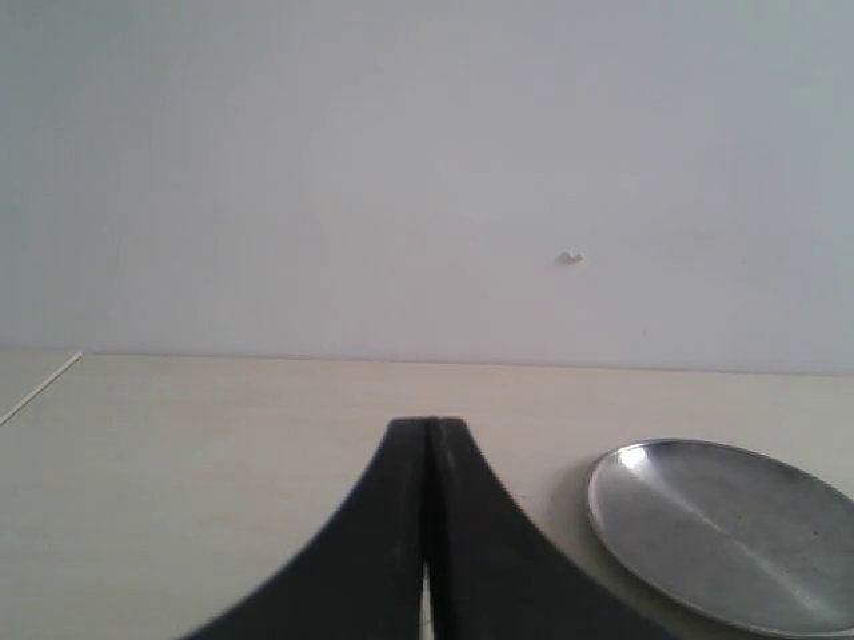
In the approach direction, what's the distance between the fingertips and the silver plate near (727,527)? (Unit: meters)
0.273
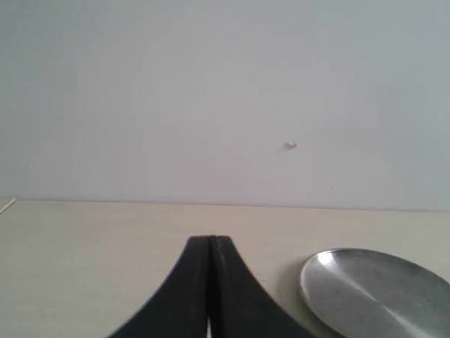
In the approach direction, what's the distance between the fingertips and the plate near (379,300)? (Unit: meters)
0.269
